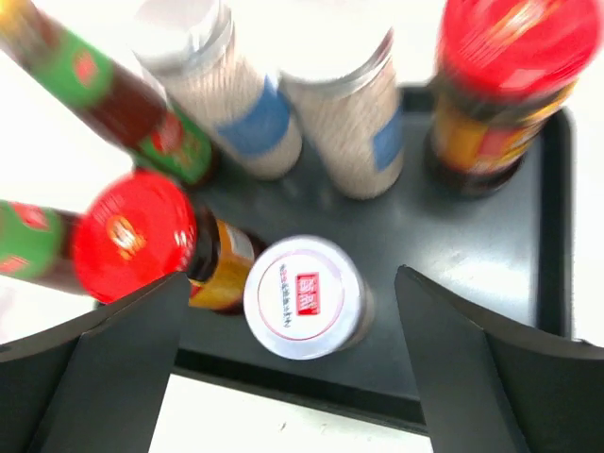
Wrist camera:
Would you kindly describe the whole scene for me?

A dark tray on a white surface holds jars with red lids, containers with pale or silvery lids, and dark bottles with green labels. Two dark gripper fingers reach in from the bottom corners, on either side of a container with a white lid and a red square mark.

Is the silver-lidded jar near (304, 297) small enough across to fit a 1 in opening? Reply YES or NO.

NO.

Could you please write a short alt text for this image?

A gripper hovers over a dark tray of jars, shakers and bottles on a white surface.

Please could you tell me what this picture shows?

It shows a close view from a gripper of several jars, bottles and shaker-like containers gathered on a dark tray.

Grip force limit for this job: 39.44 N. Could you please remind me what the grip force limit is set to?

It is 39.44 N.

